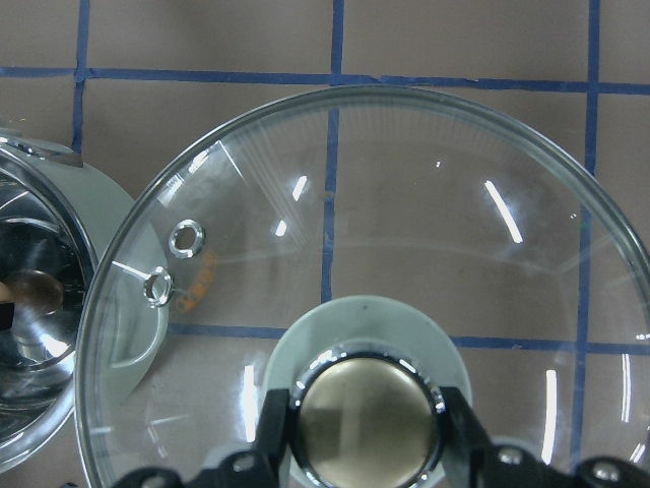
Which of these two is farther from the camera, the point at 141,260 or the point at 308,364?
the point at 141,260

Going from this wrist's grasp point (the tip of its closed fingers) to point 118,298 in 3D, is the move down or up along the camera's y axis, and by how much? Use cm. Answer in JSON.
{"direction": "up", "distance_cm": 3.3}

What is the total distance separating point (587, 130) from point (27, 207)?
488 millimetres

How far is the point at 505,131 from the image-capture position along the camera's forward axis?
0.654ft

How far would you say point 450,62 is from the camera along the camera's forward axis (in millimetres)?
430

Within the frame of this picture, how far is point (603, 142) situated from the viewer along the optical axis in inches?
16.72

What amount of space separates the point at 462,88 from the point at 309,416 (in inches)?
14.71

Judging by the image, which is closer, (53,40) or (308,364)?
(308,364)

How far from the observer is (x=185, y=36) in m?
0.44

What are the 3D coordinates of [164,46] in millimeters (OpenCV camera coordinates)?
(-152, -184, 440)

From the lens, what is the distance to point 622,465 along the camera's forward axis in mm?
101

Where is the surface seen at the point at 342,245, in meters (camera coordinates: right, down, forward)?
(0.015, 0.001, 0.441)

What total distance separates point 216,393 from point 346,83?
0.984 feet

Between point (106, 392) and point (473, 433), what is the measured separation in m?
0.16

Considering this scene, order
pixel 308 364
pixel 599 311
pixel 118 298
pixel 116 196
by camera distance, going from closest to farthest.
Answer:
1. pixel 308 364
2. pixel 118 298
3. pixel 116 196
4. pixel 599 311

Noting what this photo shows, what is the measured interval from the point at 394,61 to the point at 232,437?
1.175 ft

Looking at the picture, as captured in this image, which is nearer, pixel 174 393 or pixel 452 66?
pixel 174 393

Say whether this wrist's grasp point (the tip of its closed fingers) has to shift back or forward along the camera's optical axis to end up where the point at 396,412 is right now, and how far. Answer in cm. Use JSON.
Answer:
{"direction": "back", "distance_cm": 2.8}

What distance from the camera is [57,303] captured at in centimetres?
40.5

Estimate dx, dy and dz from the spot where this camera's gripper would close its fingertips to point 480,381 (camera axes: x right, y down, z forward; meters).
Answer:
(0.128, 0.068, 0.270)

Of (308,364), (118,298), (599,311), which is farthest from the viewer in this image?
(599,311)

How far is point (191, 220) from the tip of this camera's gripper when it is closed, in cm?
12.2

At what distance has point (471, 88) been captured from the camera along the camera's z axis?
429mm

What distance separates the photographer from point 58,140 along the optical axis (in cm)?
44.4

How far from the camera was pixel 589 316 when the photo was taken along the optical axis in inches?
16.77

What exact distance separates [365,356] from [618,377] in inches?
15.36

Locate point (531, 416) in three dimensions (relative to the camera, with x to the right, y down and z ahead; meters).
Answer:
(0.186, 0.156, 0.428)
